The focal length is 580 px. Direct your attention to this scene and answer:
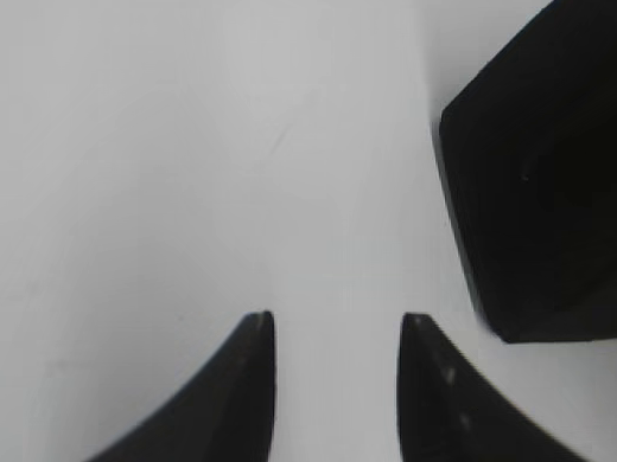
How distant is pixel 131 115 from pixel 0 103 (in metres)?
0.07

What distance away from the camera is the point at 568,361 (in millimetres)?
286

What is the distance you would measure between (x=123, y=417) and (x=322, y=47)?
228 millimetres

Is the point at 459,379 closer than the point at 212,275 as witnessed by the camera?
Yes

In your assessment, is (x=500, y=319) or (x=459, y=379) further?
(x=500, y=319)

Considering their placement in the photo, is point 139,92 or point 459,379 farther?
point 139,92

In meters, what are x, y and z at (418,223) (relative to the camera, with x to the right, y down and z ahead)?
(0.059, -0.004, 0.309)

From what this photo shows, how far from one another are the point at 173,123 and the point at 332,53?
10.4 cm

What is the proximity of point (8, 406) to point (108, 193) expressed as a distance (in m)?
0.11

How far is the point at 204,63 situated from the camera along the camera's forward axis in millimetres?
340

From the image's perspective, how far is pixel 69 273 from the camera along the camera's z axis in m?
0.29

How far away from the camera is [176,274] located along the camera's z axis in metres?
0.29

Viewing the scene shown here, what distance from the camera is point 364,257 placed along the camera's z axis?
0.982 ft

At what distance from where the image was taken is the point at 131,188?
30.8cm

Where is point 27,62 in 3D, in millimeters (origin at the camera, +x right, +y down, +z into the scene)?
(-159, -96, 334)

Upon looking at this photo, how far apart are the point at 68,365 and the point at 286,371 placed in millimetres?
99

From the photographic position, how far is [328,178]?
31.5cm

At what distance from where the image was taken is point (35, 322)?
28.0 cm

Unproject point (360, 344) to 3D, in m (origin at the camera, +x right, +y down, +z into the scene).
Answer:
(0.025, 0.054, 0.283)

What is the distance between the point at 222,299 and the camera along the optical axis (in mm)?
288

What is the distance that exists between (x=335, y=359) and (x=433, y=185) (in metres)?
0.11
